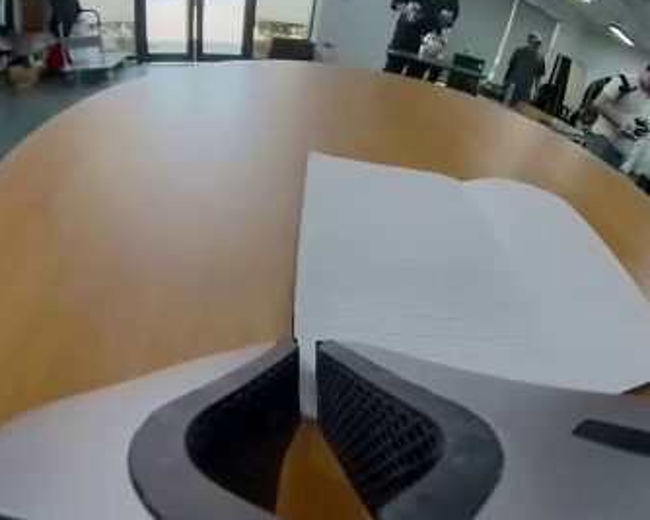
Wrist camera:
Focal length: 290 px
At what distance from the camera does point (72, 2) appear? Roughly is fine. Answer: About 1.9 metres
Quick one: point (220, 45) or point (76, 18), which is farther out from the camera? Answer: Point (220, 45)
Give me the range from the camera to point (230, 6). Roughly is fine. Answer: About 2.9 metres
Need the closer of point (575, 164) and point (462, 170) to the camera. Answer: Point (462, 170)
Camera-to-point (121, 26) range? Roughly is fine. Answer: About 2.6 metres
For the log: distance between point (72, 2) and point (575, 164)? Roughly is fine. Answer: About 4.6 metres
How far would I have to move to get from point (220, 45) to point (76, 18) in a straight line? Roughly is fine. Answer: About 2.0 metres
